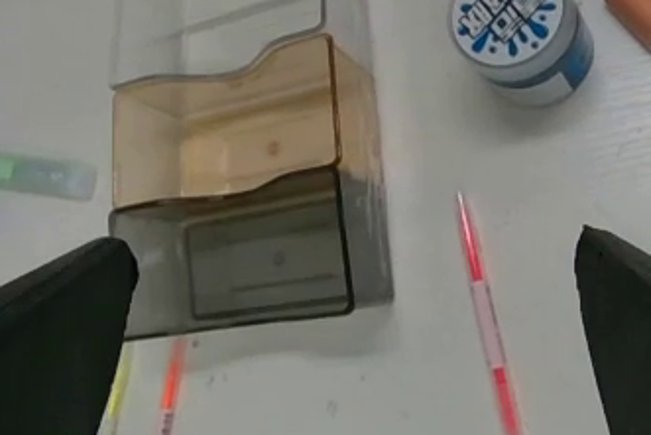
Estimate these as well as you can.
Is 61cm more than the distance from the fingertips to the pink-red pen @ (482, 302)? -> yes
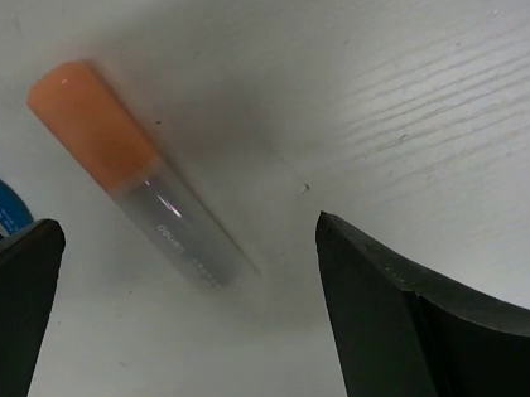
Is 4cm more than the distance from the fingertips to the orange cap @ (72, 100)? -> no
